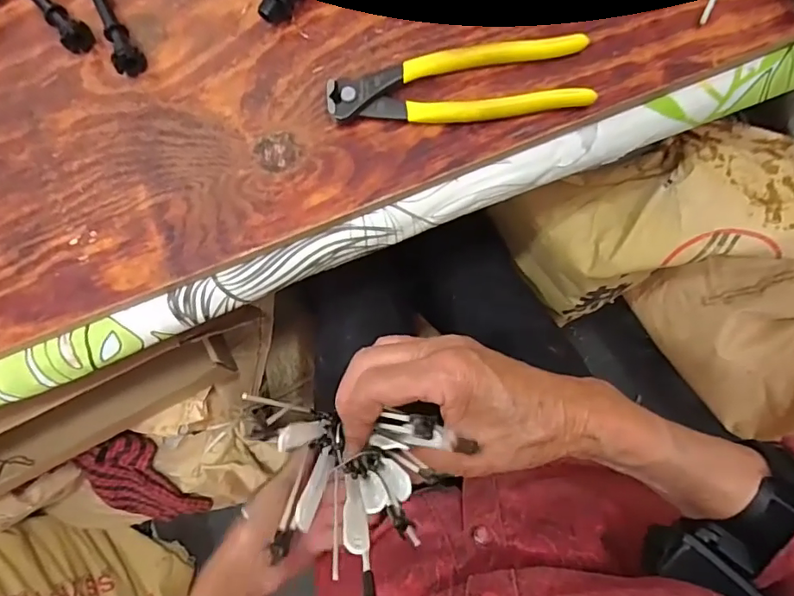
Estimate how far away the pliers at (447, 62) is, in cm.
33.9
